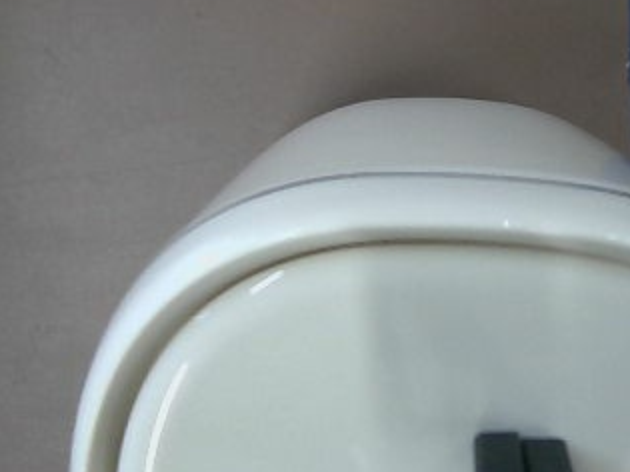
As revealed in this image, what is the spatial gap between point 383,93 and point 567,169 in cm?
10.9

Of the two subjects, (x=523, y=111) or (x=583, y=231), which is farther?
(x=523, y=111)

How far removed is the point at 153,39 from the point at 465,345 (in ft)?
0.518

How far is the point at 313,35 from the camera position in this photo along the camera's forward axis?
26.5cm

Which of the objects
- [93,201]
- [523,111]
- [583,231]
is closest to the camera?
[583,231]

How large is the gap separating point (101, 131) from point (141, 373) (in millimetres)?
137

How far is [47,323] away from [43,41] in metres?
0.087

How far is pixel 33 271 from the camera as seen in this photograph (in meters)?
0.297

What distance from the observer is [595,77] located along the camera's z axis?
260 mm

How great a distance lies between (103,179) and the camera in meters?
0.286

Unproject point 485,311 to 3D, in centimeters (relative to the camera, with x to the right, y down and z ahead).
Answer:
(2.7, 1.2, 14.9)

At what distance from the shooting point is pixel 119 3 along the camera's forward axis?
0.269 m

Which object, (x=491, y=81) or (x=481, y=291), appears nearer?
(x=481, y=291)

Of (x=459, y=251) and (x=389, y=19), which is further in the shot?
(x=389, y=19)

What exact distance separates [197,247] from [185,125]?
13.1 cm

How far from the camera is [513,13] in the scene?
25.7cm

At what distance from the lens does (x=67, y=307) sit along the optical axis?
0.984ft

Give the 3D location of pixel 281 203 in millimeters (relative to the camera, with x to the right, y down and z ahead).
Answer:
(-5, -5, 151)

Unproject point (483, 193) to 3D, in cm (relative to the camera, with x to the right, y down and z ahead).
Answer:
(2.7, -0.7, 14.7)

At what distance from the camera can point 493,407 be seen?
15.4cm

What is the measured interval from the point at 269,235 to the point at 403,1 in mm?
133

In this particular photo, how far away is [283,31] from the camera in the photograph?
0.872 ft

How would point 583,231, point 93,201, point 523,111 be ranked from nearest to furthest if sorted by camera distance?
point 583,231 → point 523,111 → point 93,201
